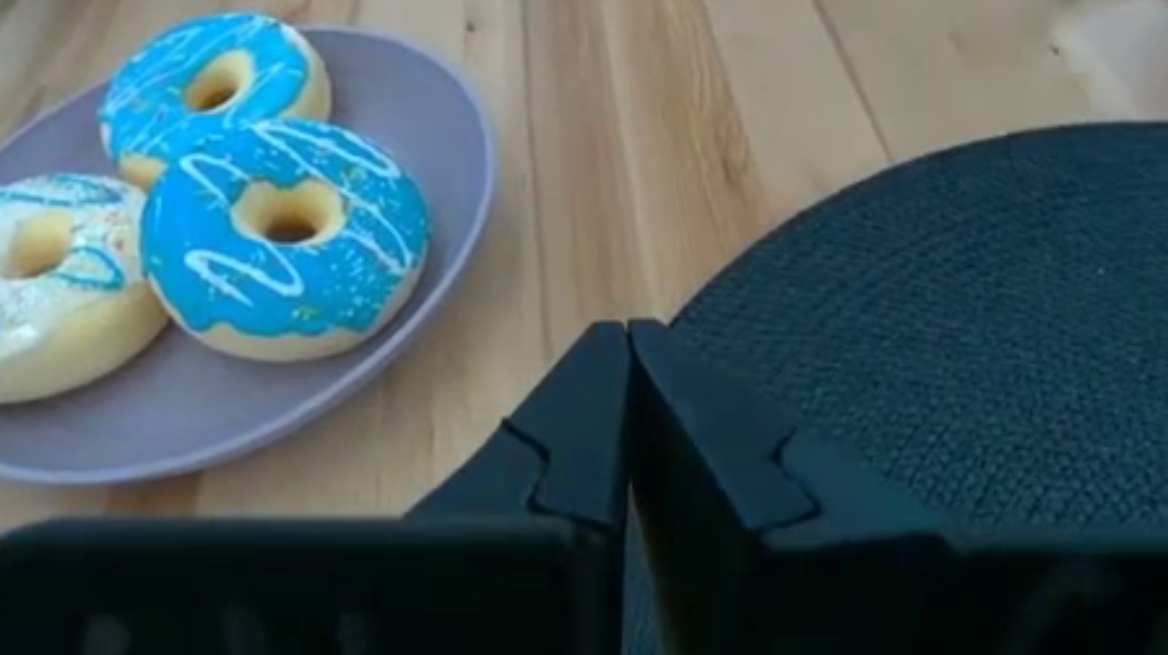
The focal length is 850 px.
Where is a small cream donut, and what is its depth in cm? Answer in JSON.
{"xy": [19, 300], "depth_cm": 23.6}
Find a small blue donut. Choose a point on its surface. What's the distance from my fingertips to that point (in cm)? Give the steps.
Where the fingertips would meet: at (633, 364), depth ≈ 11.0 cm
Small blue donut: at (284, 230), depth ≈ 25.9 cm
Ahead = object depth - fingertip depth = 25.9 - 11.0 = 14.9 cm
Right of the fingertips ≈ -9.3 cm
Down from the fingertips ≈ -1.5 cm
Straight-line distance = sqrt(ahead^2 + right^2 + down^2) = sqrt(14.9^2 + (-9.3)^2 + (-1.5)^2) = 17.6 cm
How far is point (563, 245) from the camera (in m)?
0.277
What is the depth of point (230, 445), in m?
0.210
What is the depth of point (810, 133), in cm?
29.9
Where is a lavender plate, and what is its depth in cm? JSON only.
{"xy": [193, 404], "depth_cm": 24.2}
